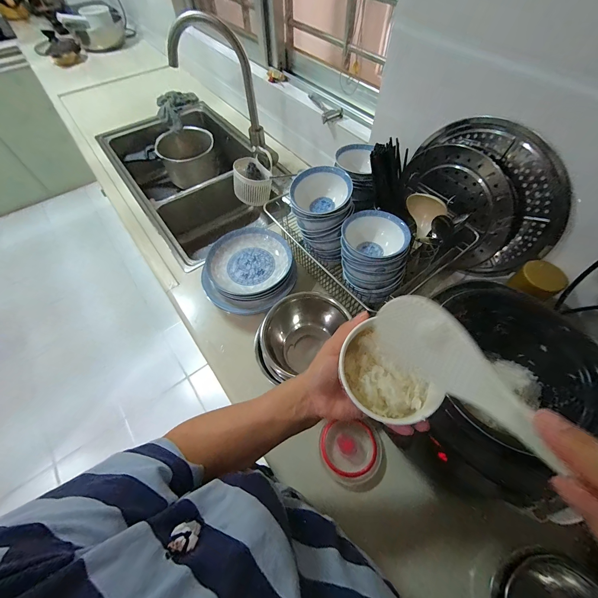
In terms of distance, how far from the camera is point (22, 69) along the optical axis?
1721mm

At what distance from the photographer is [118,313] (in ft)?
5.751

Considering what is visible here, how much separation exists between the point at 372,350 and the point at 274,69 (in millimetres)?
997

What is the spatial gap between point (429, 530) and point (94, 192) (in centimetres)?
282.8

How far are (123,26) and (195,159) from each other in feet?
4.036

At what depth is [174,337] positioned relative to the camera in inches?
60.21

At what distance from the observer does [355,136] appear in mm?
725

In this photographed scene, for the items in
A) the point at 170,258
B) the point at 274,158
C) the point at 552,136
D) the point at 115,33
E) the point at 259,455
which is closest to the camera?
the point at 259,455

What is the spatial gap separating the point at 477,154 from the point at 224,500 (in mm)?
619

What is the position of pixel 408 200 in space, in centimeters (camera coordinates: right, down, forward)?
(20.3, -18.2, 50.8)

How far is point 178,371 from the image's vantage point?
1425mm

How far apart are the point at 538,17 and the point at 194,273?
753 mm

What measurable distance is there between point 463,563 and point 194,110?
1.540 m

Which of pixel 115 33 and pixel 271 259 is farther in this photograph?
pixel 115 33

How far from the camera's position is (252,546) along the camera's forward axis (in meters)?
0.209

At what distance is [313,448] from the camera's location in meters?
0.460

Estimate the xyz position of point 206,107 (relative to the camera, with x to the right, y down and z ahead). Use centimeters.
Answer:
(-39.4, -81.2, 116.6)

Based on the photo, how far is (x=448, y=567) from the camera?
0.388m

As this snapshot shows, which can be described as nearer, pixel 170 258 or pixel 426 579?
pixel 426 579

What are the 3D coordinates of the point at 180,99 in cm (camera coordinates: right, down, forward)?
(-48.9, -82.2, 112.9)

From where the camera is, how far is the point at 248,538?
21.4 centimetres

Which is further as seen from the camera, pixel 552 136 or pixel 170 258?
pixel 170 258

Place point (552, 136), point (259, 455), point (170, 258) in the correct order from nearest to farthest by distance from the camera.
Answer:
point (259, 455) < point (552, 136) < point (170, 258)
